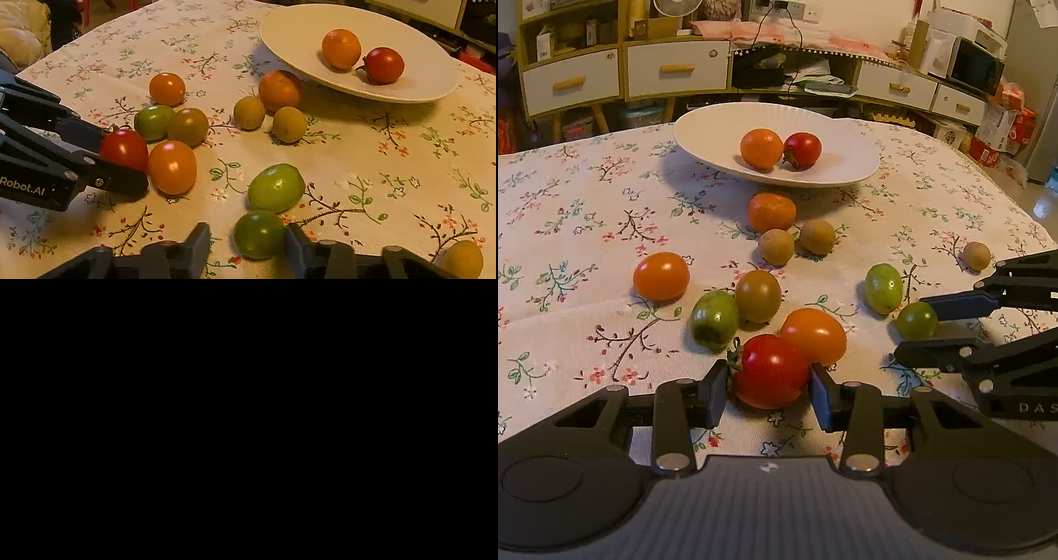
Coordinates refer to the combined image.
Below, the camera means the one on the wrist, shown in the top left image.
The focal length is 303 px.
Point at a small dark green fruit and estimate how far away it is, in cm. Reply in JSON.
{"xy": [259, 234], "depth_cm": 15.1}
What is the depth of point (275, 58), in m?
0.31
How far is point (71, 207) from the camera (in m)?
0.19
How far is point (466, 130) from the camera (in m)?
0.23
